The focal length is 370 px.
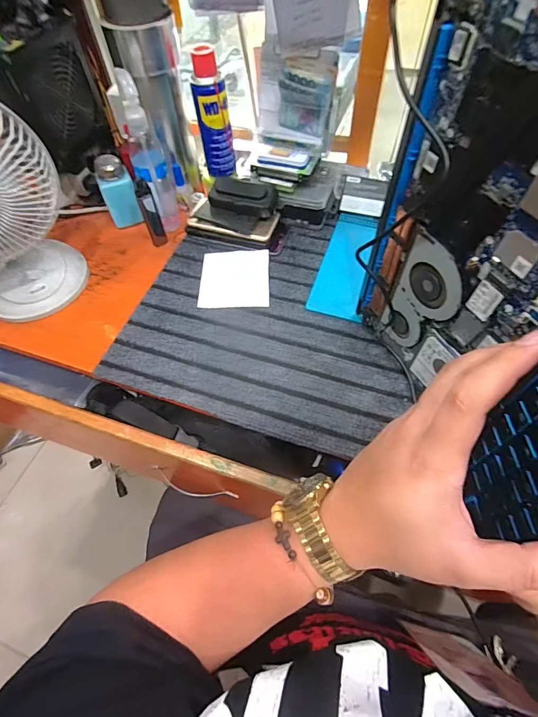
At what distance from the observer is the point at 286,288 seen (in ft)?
1.81

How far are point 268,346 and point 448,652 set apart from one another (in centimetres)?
40.3

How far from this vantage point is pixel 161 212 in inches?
23.23

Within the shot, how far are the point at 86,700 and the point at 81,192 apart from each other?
29.17 inches

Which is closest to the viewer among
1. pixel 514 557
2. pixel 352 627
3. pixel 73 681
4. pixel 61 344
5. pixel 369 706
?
pixel 514 557

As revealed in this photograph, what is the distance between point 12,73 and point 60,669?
65.0cm

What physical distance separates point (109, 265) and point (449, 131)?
50.8cm

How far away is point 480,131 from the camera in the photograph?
24.7 centimetres

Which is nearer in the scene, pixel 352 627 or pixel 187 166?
pixel 352 627

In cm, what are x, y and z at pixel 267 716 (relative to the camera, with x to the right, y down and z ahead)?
(-0.1, 22.9, 23.8)

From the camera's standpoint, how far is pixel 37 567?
1.09m

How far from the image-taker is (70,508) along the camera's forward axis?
3.737 ft

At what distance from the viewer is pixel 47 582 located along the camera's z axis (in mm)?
1066

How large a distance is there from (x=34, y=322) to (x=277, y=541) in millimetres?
469

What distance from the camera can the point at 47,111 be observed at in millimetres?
534

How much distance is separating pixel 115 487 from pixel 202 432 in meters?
0.82

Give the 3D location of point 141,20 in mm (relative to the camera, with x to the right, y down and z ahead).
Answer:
(-164, -435, 478)

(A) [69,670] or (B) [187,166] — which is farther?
(B) [187,166]

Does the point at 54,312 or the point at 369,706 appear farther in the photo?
the point at 54,312

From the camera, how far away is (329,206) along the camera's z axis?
2.005 feet

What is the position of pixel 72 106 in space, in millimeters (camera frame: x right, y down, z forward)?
(-302, -387, 570)

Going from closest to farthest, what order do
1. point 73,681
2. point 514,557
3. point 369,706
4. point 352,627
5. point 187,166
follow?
point 514,557
point 73,681
point 369,706
point 352,627
point 187,166

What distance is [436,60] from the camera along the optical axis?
0.25 m
